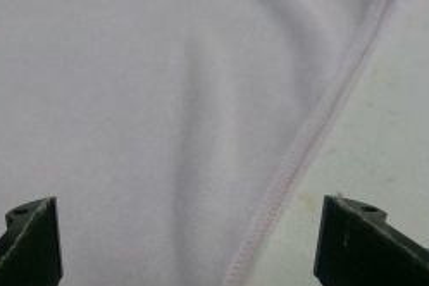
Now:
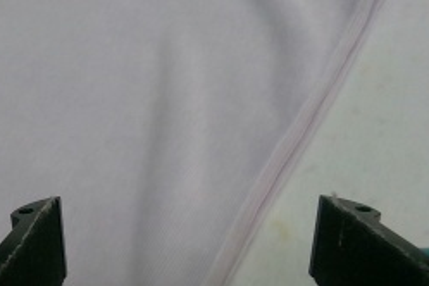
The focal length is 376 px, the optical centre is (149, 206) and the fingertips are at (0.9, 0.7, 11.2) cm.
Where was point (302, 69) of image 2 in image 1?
[320, 66]
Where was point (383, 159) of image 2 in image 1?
[397, 144]
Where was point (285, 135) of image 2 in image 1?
[308, 120]
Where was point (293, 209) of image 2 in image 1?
[319, 183]
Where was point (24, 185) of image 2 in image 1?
[42, 182]
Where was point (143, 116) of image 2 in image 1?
[174, 103]
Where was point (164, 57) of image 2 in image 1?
[192, 53]
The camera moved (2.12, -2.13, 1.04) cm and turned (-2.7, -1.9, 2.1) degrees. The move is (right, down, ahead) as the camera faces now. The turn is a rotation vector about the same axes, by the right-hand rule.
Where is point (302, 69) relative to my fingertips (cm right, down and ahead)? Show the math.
Same point in image 1: (320, 66)
Lens distortion: small
Without the rotation = (320, 66) rotated by (2.7, 1.9, -2.1) degrees = (333, 36)
Shift in y = 36 - 69 = -33 px
Pixels from centre = 36 - 206 = -170 px
Depth = (focal length * move down - pixels from centre * move ahead) / shift = (376 * (-2.13) - (-170) * 1.04) / (-33) = (-800.88 - (-176.8)) / (-33) = -624.08 / (-33) = 18.9 cm
Right of the camera = (x - centre x) * depth / focal length = (302 - 149) * 18.9 / 376 = 7.7 cm
Down from the camera = (y - centre y) * depth / focal length = (69 - 206) * 18.9 / 376 = -6.9 cm
Offset = (right, down, depth) - fingertips = (7.7, -6.9, 18.9) - (0.9, 0.7, 11.2) = (6.8, -7.6, 7.7) cm
Between the fingers? no
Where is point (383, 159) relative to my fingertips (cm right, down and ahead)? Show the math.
Same point in image 1: (397, 144)
Lens distortion: small
Without the rotation = (397, 144) rotated by (2.7, 1.9, -2.1) degrees = (415, 114)
Shift in y = 114 - 159 = -45 px
Pixels from centre = 114 - 206 = -92 px
Depth = (focal length * move down - pixels from centre * move ahead) / shift = (376 * (-2.13) - (-92) * 1.04) / (-45) = (-800.88 - (-95.68)) / (-45) = -705.2 / (-45) = 15.7 cm
Right of the camera = (x - centre x) * depth / focal length = (383 - 149) * 15.7 / 376 = 9.8 cm
Down from the camera = (y - centre y) * depth / focal length = (159 - 206) * 15.7 / 376 = -2.0 cm
Offset = (right, down, depth) - fingertips = (9.8, -2.0, 15.7) - (0.9, 0.7, 11.2) = (8.9, -2.7, 4.5) cm
Between the fingers? no
